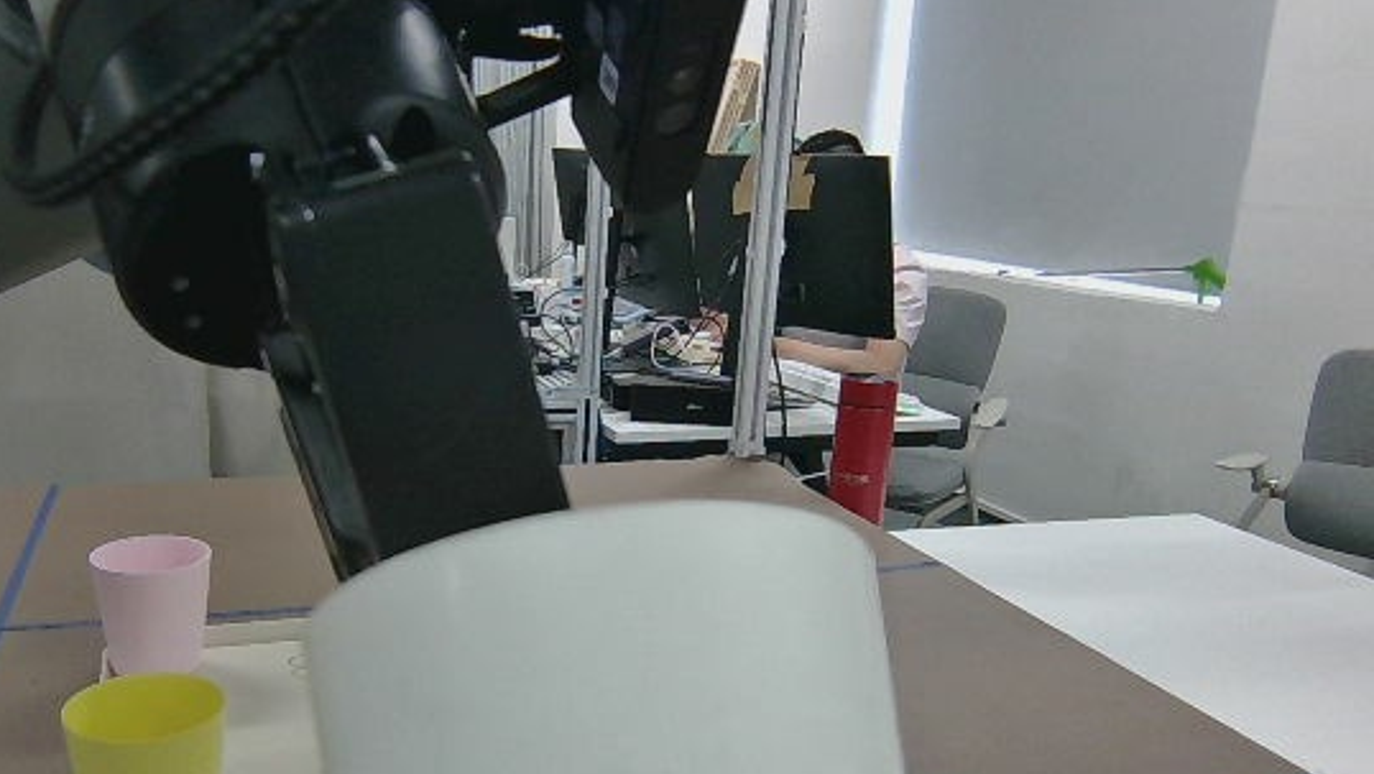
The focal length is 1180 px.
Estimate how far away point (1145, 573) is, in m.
1.42
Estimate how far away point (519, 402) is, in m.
0.16
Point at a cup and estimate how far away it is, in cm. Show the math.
Position in the image: (139, 731)
Endpoints: (72, 772), (218, 772)
Size in pixels = 218 − 72 = 146 px
Real size ≈ 6.8 cm
Depth = focal length × real size / size in pixels = 1180 × 6.8 / 146 = 55.0 cm
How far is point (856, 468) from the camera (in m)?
1.34
